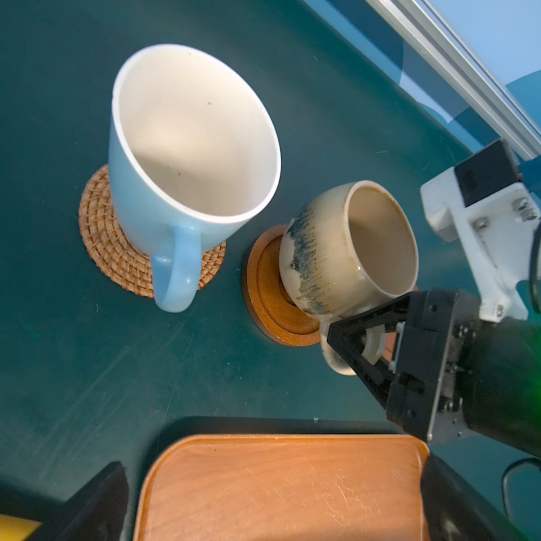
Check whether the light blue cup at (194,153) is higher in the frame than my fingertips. Yes.
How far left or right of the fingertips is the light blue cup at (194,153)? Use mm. Left by 47 millimetres.
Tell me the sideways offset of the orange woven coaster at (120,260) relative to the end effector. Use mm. Left by 104 millimetres.
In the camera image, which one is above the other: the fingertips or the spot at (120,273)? The spot at (120,273).
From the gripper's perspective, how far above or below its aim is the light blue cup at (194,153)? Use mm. Up by 78 millimetres.
